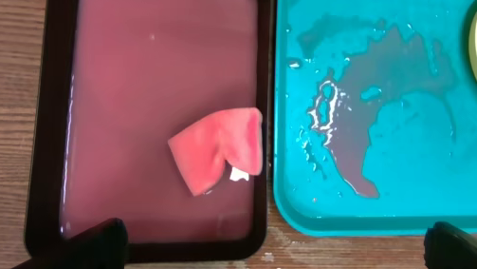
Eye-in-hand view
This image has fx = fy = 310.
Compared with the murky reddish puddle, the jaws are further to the left in the image.
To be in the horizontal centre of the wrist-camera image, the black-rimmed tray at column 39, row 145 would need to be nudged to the right.
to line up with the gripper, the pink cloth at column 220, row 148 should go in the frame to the right.
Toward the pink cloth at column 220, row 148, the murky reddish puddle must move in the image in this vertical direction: down.
